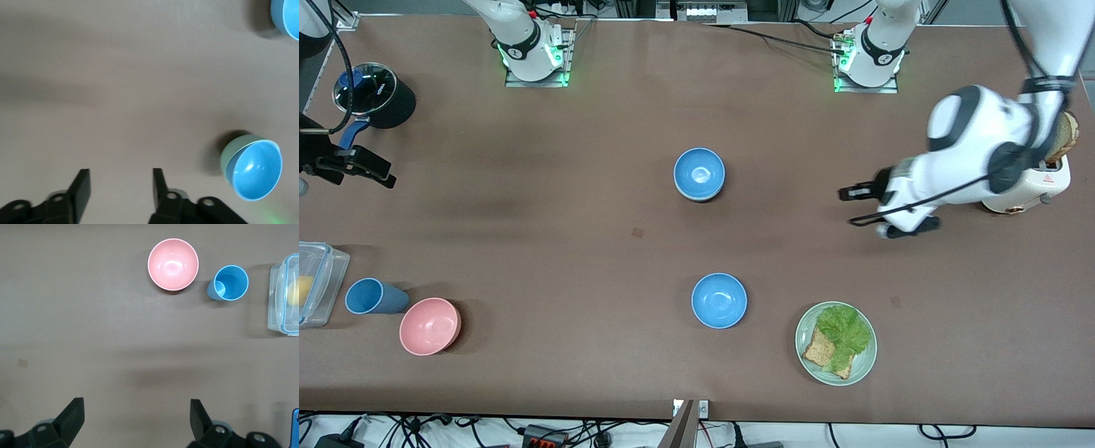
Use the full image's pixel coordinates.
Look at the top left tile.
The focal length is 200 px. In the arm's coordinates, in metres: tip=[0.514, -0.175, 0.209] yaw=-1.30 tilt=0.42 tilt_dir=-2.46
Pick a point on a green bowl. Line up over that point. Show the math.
Green bowl: pixel (229, 152)
Spot straight below the gripper: (106, 83)
Offset right in the image: about 0.245 m
Offset up in the image: about -0.165 m
Image right, in the arm's axes = (cos(yaw), sin(yaw)) = (cos(-1.30), sin(-1.30)) = (0.267, -0.964)
Image up, in the arm's axes = (-sin(yaw), cos(yaw)) = (0.964, 0.267)
Move = offset right * image right + offset up * image up = 0.245 * (0.267, -0.964) + (-0.165) * (0.964, 0.267) = (-0.094, -0.280) m
Target = tip + move = (0.514, -0.175) + (-0.094, -0.280) = (0.420, -0.455) m
Distance to move = sqrt((-0.094)^2 + (-0.280)^2) = 0.295 m
Lined up to begin with (within 0.02 m)? 0.295 >= 0.02, so no
